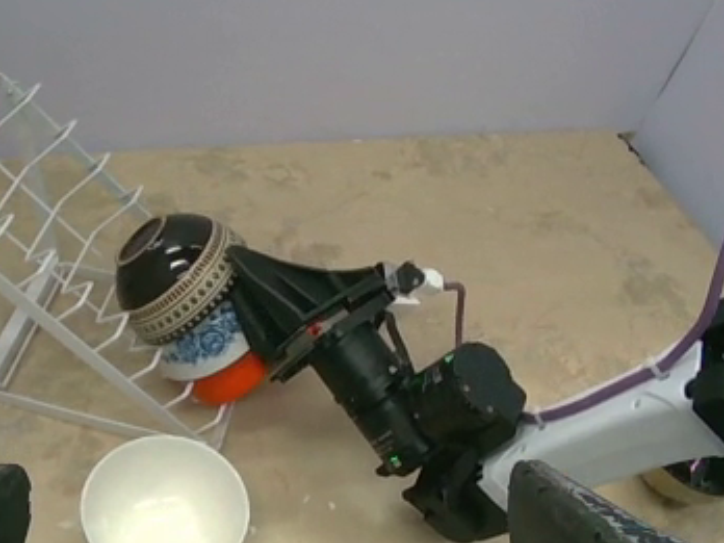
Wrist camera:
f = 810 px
Give me the range from the camera to point <84, 381>. (in centimeters) Roughly is fine. Leave out the unit.
Answer: 68
camera to point <600, 11> longer than camera to point <494, 340>? Yes or no?
Answer: Yes
Guess how far point <560, 36> is from the lens. (in centimeters) Roughly is fine. Leave out the unit.
Answer: 105
If I'm looking through this camera, how far away is point <419, 523>? (in centimeters) Roughly is fine. Leave out the unit.
Answer: 67
Is point <677, 82> in front of point <704, 500>, as seen from the camera? Yes or no?
Answer: No
